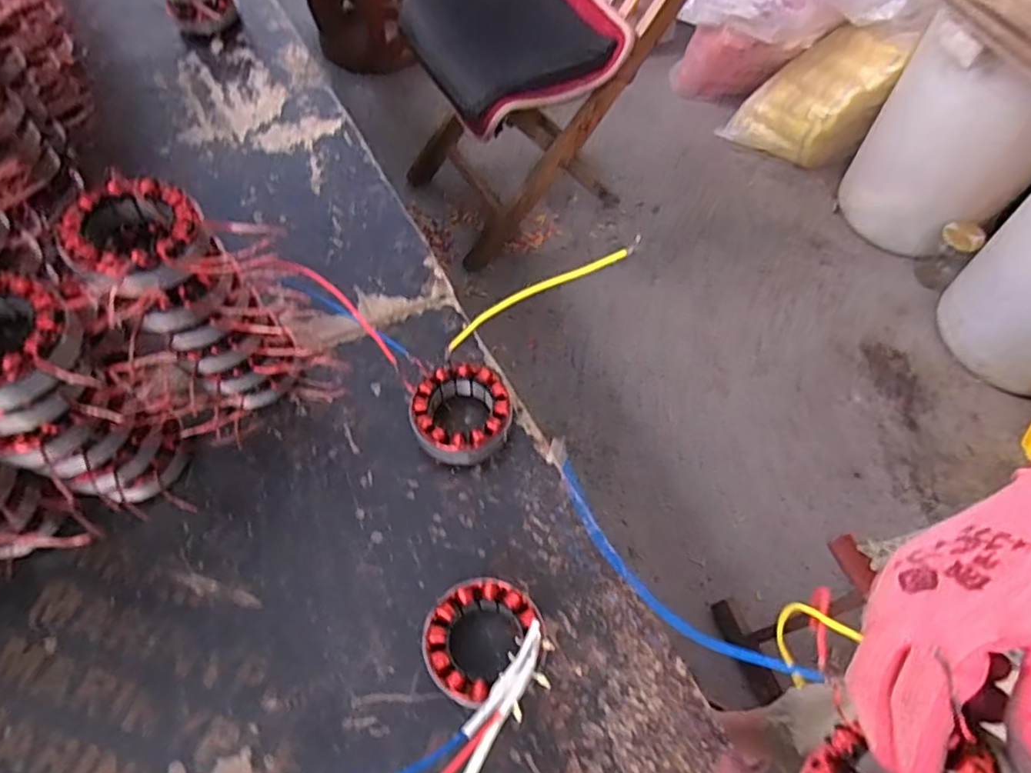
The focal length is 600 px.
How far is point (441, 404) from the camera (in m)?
0.514
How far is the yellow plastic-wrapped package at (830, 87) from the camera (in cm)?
146.4
